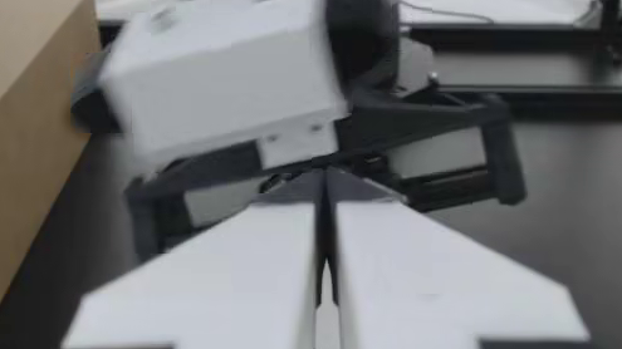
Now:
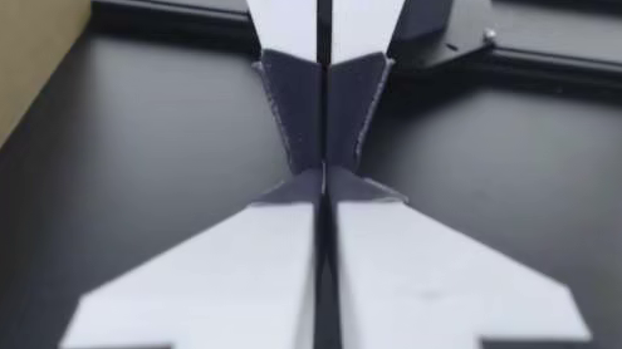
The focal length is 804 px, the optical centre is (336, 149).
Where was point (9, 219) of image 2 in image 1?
[69, 255]
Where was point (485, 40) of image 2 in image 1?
[430, 81]
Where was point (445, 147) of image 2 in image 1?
[406, 165]
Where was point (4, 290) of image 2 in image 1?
[75, 303]
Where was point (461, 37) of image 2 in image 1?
[409, 80]
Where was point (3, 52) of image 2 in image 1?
[50, 129]
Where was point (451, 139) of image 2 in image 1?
[410, 159]
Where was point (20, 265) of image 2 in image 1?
[84, 285]
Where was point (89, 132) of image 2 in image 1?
[121, 188]
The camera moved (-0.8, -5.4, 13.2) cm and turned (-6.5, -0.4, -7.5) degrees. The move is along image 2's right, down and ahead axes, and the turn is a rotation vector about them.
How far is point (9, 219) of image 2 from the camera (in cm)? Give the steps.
In image 1: (69, 255)
Lens distortion: small
Corrected for the turn = (69, 255) rotated by (6.5, 0.4, 7.5) degrees = (71, 128)
Disparity in y = 128 - 219 = -91 px
Pixels from centre = 128 - 149 = -21 px
Depth = (focal length · move down - pixels from centre · move ahead) / disparity = (804 · (-5.4) - (-21) · 13.2) / (-91) = (-4341.6 - (-277.2)) / (-91) = -4064.4 / (-91) = 44.7 cm
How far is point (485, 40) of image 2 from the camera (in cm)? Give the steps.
In image 1: (430, 81)
Lens distortion: small
Corrected for the turn = (430, 81) rotated by (6.5, 0.4, 7.5) degrees = (451, 2)
Disparity in y = 2 - 40 = -38 px
Pixels from centre = 2 - 149 = -147 px
Depth = (focal length · move down - pixels from centre · move ahead) / disparity = (804 · (-5.4) - (-147) · 13.2) / (-38) = (-4341.6 - (-1940.4)) / (-38) = -2401.2 / (-38) = 63.2 cm
